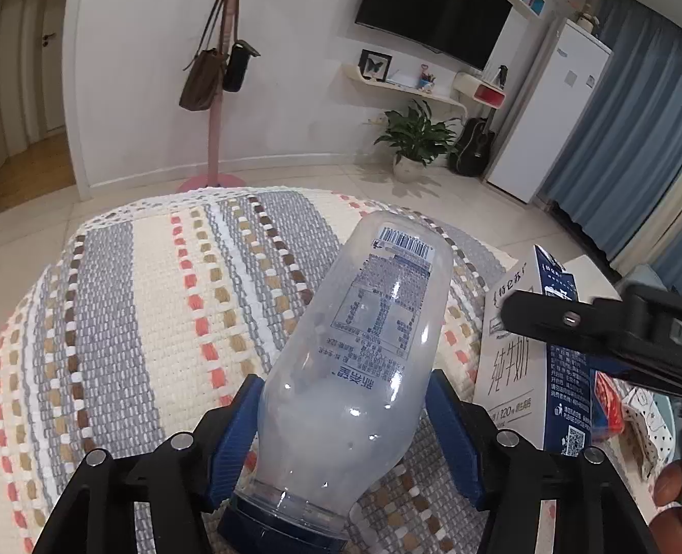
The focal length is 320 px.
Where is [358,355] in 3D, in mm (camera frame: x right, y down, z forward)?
(6, 27, 104)

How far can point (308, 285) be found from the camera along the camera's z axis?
6.66 inches

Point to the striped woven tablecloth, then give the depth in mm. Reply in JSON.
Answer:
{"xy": [142, 318], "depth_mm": 128}

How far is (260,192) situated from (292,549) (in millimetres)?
214

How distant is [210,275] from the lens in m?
0.156

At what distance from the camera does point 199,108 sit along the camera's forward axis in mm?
965

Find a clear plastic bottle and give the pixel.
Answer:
(357,370)

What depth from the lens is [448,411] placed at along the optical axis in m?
0.091

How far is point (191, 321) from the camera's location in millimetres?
136

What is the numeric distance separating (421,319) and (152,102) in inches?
60.29

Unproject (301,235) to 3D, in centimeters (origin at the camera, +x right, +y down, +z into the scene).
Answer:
(-2.4, -2.6, 19.3)

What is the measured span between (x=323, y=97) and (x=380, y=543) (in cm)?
178.1

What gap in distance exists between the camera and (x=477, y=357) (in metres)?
0.170

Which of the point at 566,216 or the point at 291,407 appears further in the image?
the point at 566,216

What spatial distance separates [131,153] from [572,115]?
9.553 ft

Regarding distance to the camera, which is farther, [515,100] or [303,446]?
[515,100]

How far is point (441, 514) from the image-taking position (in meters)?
0.107

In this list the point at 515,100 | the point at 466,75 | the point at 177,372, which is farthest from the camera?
the point at 515,100

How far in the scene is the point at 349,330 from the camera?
0.110 meters

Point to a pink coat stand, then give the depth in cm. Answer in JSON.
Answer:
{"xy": [214, 136], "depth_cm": 118.4}
